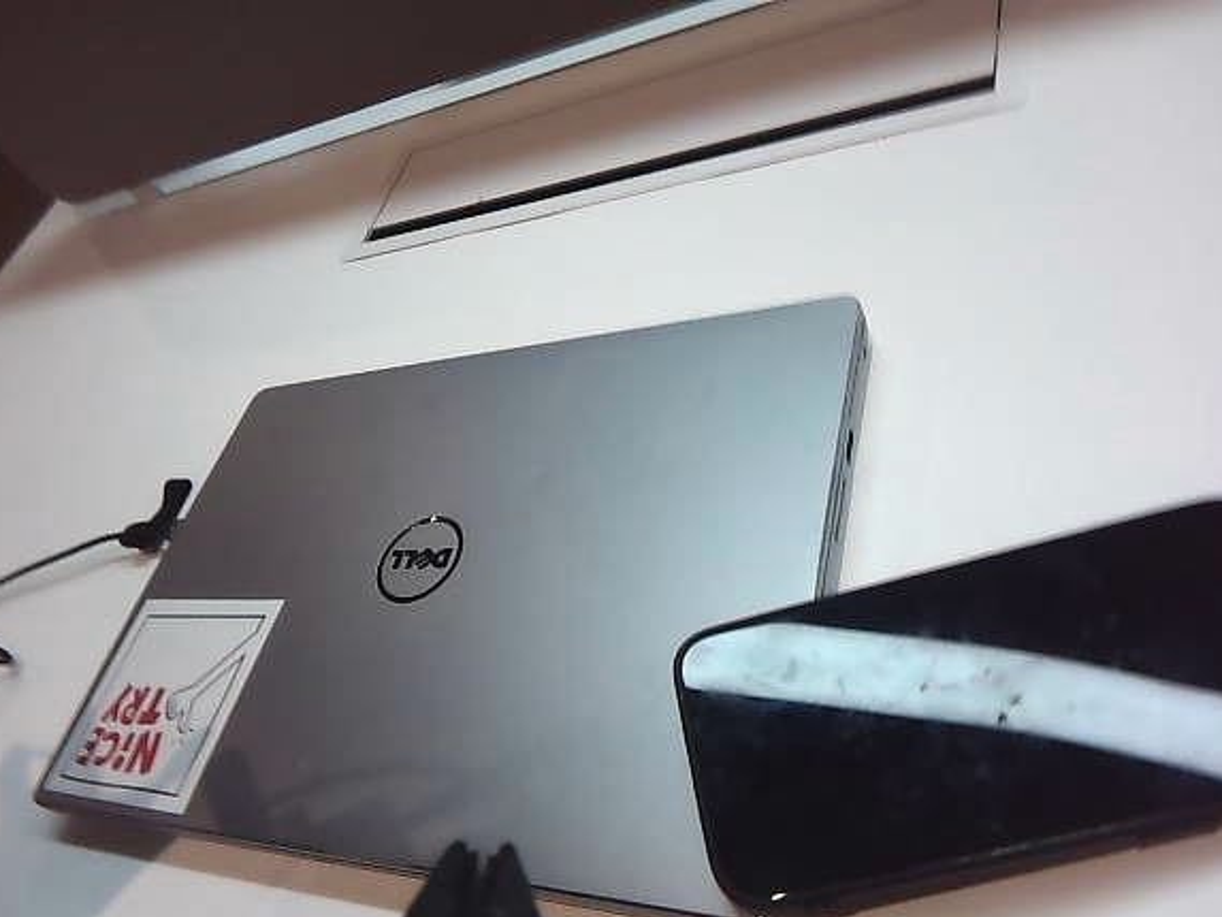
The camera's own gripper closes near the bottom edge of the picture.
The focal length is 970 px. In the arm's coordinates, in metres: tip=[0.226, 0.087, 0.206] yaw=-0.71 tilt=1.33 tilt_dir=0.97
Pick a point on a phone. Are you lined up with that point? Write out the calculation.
Phone: at (992, 706)
Going straight down, the gripper lands: below the image
Error right in the image ≈ 0.053 m
Error up in the image ≈ 0.097 m
Image right, in the arm's axes = (cos(yaw), sin(yaw)) = (cos(-0.71), sin(-0.71)) = (0.758, -0.652)
Image up, in the arm's axes = (-sin(yaw), cos(yaw)) = (0.652, 0.758)
Move = error right · image right + error up · image up = 0.053 · (0.758, -0.652) + 0.097 · (0.652, 0.758) = (0.103, 0.039) m
Goal = tip + move = (0.226, 0.087) + (0.103, 0.039) = (0.329, 0.126) m
Length of the move = √(0.103² + 0.039²) = 0.110 m
Lined up (within 0.02 m)? 0.110 ≥ 0.02, so no
